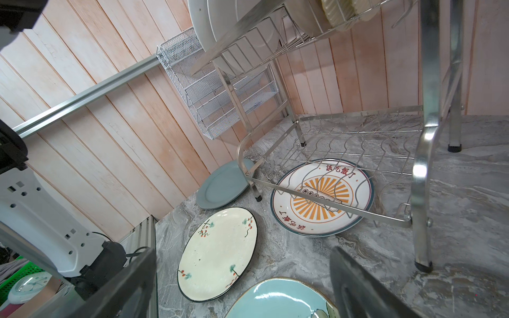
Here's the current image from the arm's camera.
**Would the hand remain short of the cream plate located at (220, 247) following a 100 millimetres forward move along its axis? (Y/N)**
Y

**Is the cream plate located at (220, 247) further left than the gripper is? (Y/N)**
Y

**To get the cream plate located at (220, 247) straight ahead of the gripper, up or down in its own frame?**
down

